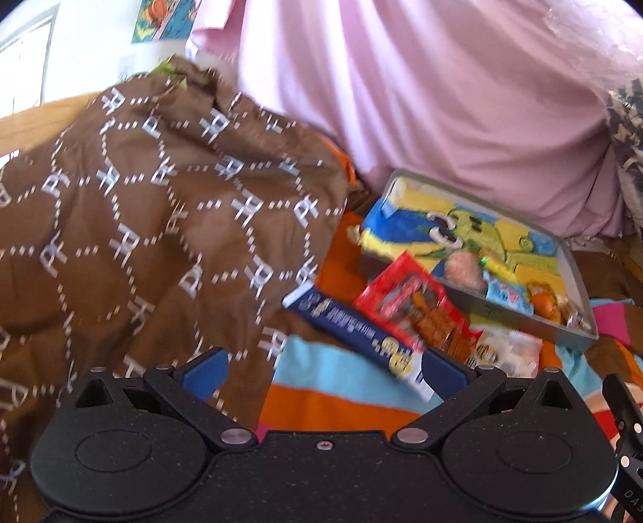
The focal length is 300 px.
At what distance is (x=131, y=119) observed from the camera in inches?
9.97

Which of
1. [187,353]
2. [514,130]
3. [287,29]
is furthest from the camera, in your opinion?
[514,130]

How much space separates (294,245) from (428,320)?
160 mm

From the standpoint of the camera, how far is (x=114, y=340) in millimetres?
191

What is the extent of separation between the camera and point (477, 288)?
317 millimetres

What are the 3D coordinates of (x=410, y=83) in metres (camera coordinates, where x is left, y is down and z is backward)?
(-0.143, -0.325, -0.414)

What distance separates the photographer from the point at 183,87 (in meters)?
0.252

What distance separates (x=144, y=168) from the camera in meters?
0.265

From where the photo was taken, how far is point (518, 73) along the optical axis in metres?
0.369

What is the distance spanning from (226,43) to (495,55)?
50.3 cm

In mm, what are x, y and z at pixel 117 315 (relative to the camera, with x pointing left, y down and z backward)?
(169, 31, -203)

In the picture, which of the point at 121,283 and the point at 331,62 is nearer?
the point at 121,283

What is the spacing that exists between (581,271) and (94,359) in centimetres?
65.1

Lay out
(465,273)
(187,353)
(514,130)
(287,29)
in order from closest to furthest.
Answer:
(187,353)
(465,273)
(287,29)
(514,130)

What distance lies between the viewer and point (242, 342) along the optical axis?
0.252 metres

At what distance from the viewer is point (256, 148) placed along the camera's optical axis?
0.292 metres

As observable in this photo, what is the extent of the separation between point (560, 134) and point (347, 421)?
60.3cm

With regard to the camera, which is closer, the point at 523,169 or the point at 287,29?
the point at 287,29

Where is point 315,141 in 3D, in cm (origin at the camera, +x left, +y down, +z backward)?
(1.2, -18.6, -38.2)

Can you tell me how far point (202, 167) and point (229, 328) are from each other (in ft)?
0.604

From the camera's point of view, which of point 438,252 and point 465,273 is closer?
point 465,273

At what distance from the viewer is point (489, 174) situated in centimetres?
45.3

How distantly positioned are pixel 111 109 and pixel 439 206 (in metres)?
0.511
